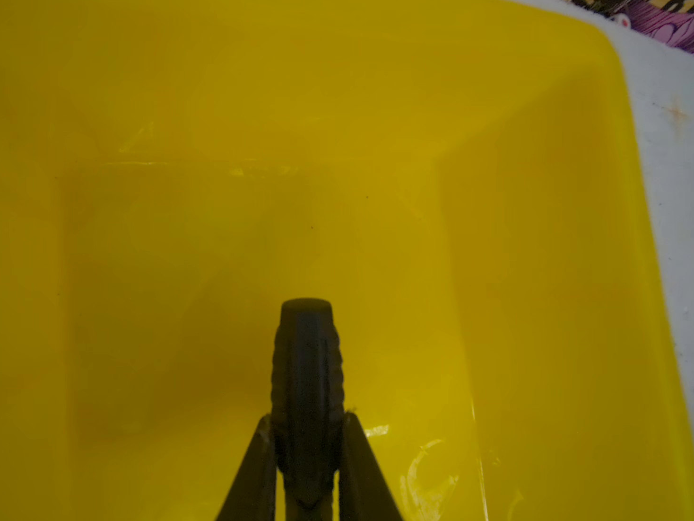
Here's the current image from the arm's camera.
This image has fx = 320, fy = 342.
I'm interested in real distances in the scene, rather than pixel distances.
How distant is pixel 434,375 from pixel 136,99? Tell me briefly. The distance separating pixel 136,99 and pixel 434,375 is roughly 15.1 cm.
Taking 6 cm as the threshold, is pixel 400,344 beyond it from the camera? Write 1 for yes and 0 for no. 1
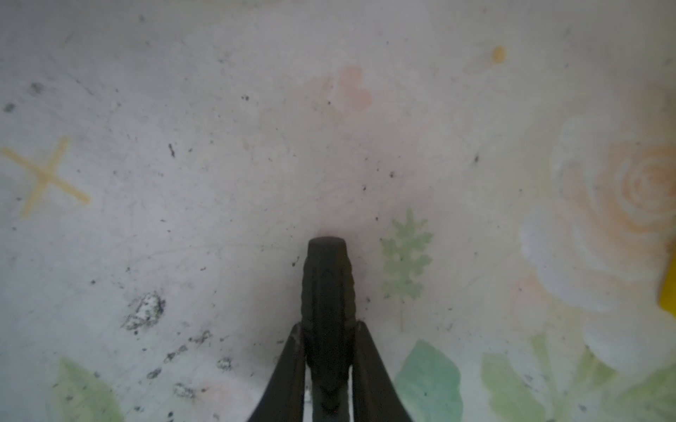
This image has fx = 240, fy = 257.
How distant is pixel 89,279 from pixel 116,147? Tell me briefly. The distance separating pixel 116,147 and pixel 89,279 is roughly 4.9 cm.
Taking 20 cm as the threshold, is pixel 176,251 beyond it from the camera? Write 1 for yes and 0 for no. 0
